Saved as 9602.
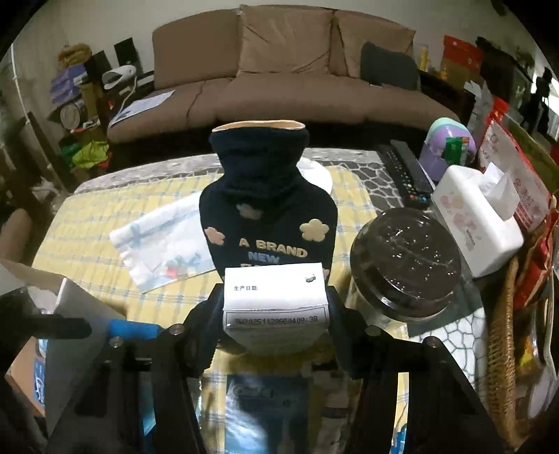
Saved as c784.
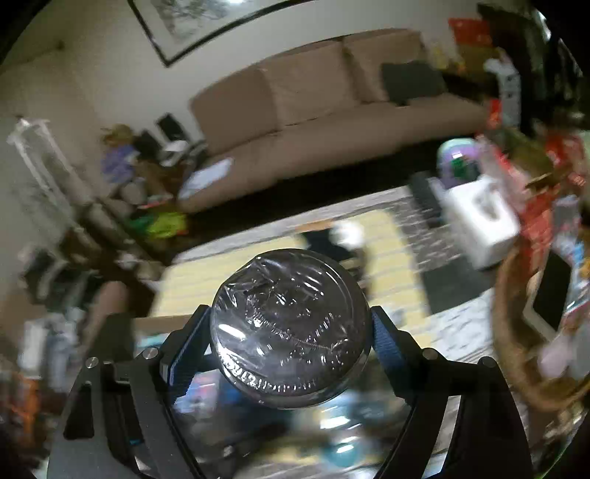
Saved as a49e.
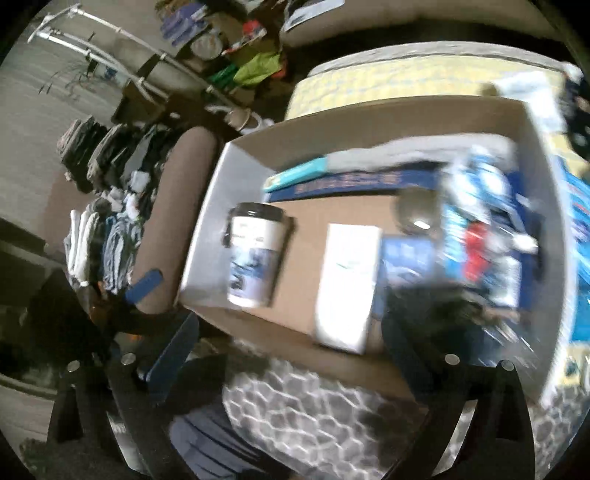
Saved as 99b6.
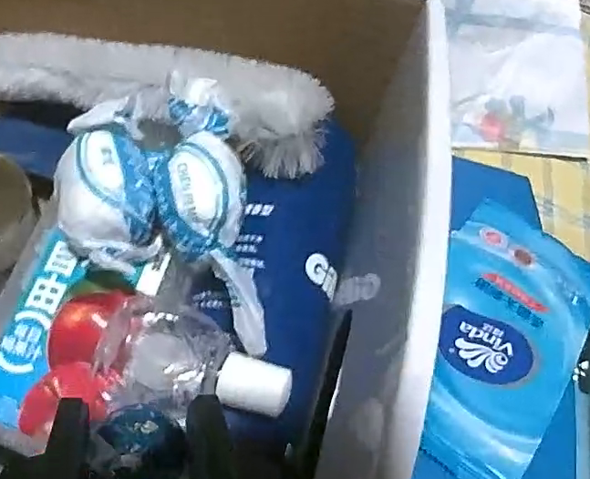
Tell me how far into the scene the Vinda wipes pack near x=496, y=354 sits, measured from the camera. 175 millimetres
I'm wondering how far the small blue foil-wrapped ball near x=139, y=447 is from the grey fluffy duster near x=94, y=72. 141 millimetres
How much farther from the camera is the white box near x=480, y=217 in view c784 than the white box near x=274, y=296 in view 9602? 209 millimetres
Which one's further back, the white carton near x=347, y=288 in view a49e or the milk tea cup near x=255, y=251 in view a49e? the milk tea cup
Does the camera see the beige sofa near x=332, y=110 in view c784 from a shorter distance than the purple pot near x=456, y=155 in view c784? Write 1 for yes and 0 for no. 0
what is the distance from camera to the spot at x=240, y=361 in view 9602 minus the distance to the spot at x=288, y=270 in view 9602 74 millimetres
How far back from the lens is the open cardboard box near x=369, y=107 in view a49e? 194 millimetres
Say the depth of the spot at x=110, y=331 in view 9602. 172 millimetres
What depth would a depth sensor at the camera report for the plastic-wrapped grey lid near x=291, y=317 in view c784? 104 millimetres
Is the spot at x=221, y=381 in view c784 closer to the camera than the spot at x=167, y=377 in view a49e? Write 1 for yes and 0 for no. 0
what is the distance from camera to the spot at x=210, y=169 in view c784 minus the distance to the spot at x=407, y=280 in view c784 899 millimetres
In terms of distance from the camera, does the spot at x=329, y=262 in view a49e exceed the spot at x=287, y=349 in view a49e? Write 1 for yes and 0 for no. 1
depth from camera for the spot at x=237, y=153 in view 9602 121 millimetres
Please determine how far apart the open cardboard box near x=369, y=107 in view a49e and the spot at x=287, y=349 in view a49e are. 254 millimetres
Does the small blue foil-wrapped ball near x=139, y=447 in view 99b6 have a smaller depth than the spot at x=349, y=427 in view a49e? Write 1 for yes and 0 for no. 1
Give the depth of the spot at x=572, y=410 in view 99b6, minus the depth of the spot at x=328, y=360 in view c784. 76 millimetres
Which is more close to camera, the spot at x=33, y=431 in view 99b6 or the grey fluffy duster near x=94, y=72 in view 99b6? the spot at x=33, y=431 in view 99b6
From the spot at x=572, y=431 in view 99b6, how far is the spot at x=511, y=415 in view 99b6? 25 millimetres
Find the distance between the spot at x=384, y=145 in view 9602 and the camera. 405 millimetres
